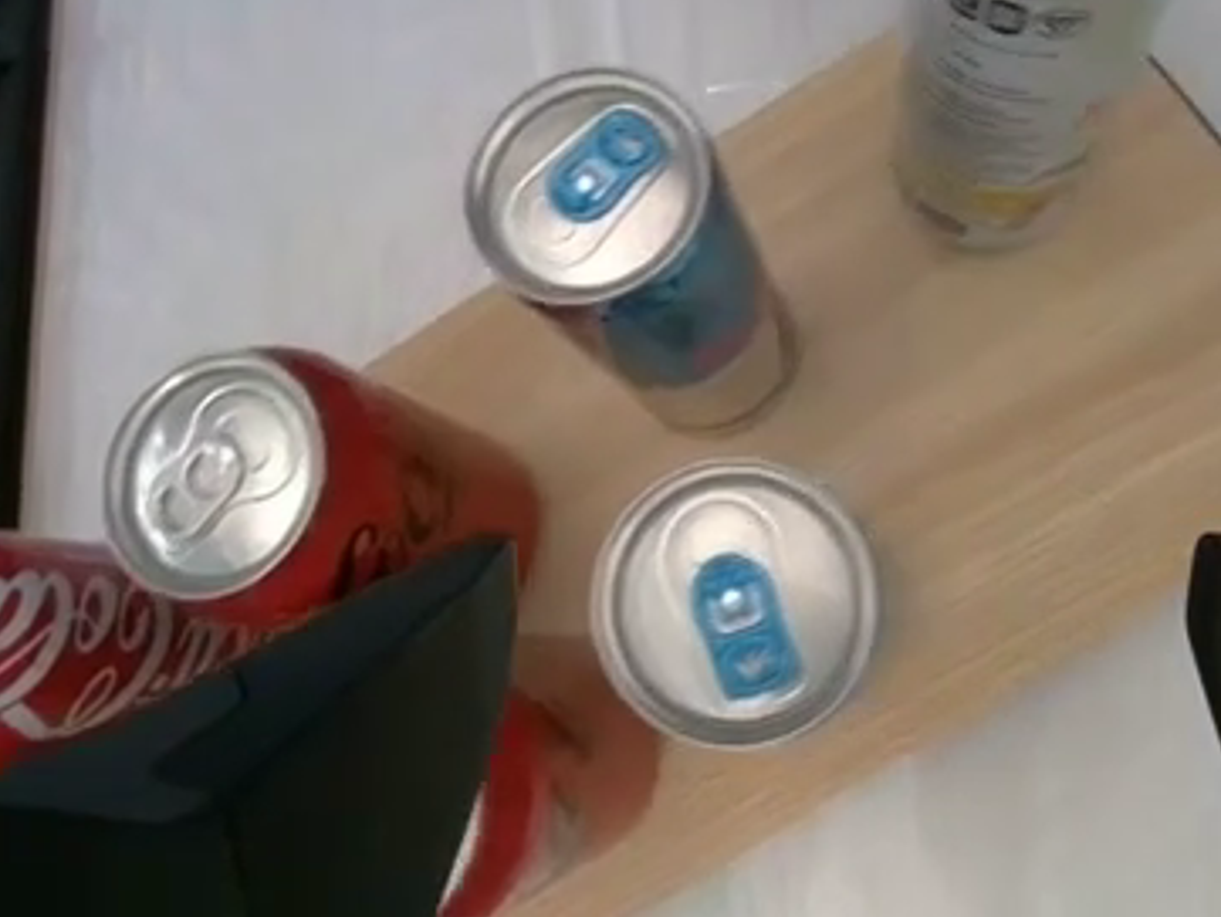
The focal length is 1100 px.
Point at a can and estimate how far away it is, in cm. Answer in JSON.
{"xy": [607, 221], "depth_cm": 21.8}
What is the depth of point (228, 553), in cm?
23.3
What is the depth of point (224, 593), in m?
0.231
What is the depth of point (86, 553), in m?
0.285
